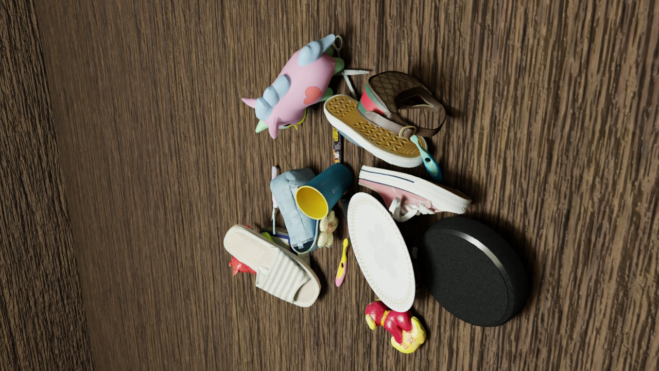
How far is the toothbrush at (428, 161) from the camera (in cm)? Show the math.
Opposite edges: (413, 135), (441, 181)
Real size parallel to the image plane ≈ 9.4 cm
Size in pixels = √((441 − 413)² + (181 − 135)²) = 54 px
Focal length ≈ 470 px
Depth = focal length × real size / size in pixels = 470 × 9.4 / 54 = 81.8 cm
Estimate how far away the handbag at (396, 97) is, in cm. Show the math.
Opposite edges: (365, 86), (445, 121)
Real size parallel to the image plane ≈ 14.6 cm
Size in pixels = √((445 − 365)² + (121 − 86)²) = 87 px
Depth = focal length × real size / size in pixels = 470 × 14.6 / 87 = 78.9 cm
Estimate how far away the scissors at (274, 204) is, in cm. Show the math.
Opposite edges: (274, 165), (274, 234)
Real size parallel to the image plane ≈ 16.7 cm
Size in pixels = 234 − 165 = 69 px
Depth = focal length × real size / size in pixels = 470 × 16.7 / 69 = 113.8 cm
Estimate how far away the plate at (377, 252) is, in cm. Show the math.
Opposite edges: (357, 192), (405, 311)
Real size parallel to the image plane ≈ 24.9 cm
Size in pixels = √((405 − 357)² + (311 − 192)²) = 128 px
Depth = focal length × real size / size in pixels = 470 × 24.9 / 128 = 91.4 cm
